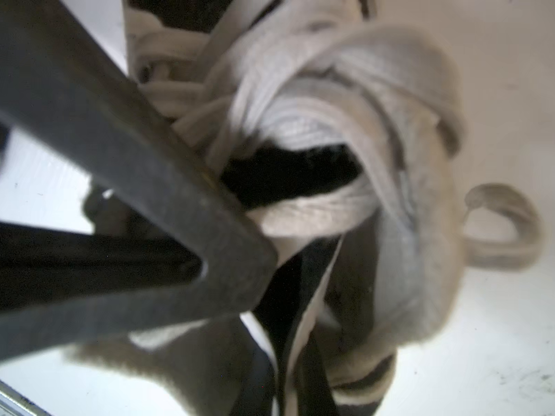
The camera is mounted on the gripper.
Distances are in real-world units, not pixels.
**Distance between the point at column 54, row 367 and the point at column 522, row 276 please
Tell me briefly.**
~34.7 cm

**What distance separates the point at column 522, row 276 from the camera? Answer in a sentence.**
It's about 13.1 cm away.

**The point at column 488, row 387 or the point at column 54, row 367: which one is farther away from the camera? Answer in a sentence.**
The point at column 54, row 367 is further.

